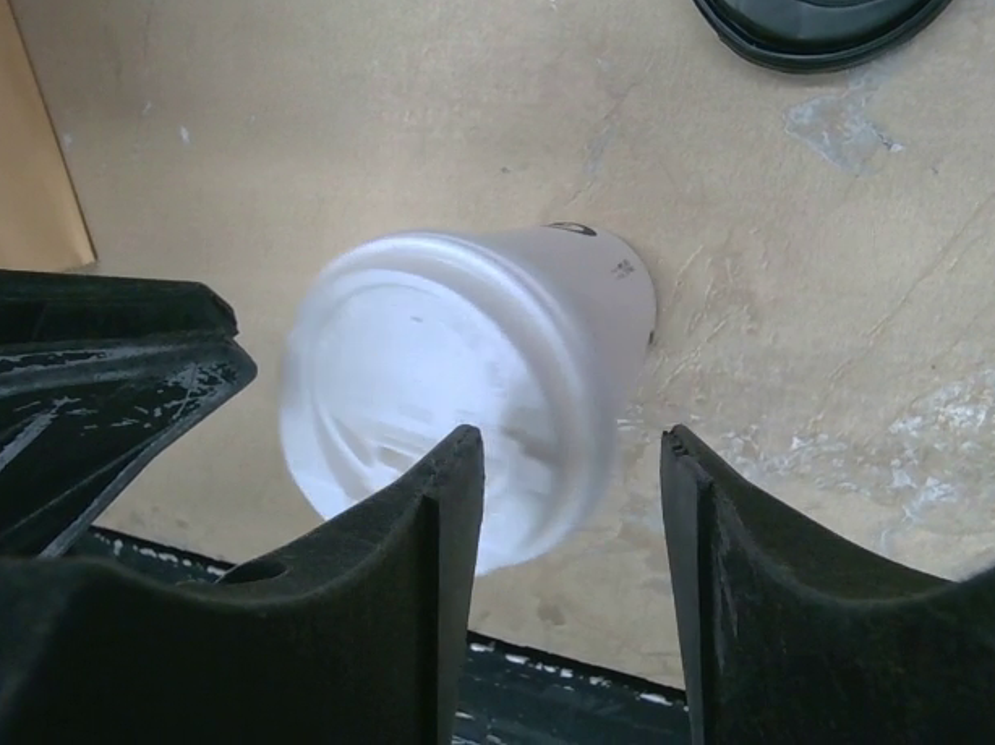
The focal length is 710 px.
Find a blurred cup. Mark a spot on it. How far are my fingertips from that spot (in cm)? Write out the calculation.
Where the fingertips would meet: at (571, 439), depth ≈ 15.0 cm
Blurred cup: at (527, 349), depth ≈ 15.2 cm
Forward = object depth - fingertip depth = 15.2 - 15.0 = 0.2 cm
Right of the fingertips ≈ -0.9 cm
Down from the fingertips ≈ -1.9 cm
Total distance = √(forward² + right² + down²) = √(0.2² + (-0.9)² + (-1.9)²) = 2.1 cm
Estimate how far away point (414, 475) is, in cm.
11.3
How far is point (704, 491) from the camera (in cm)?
10.4
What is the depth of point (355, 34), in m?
0.27
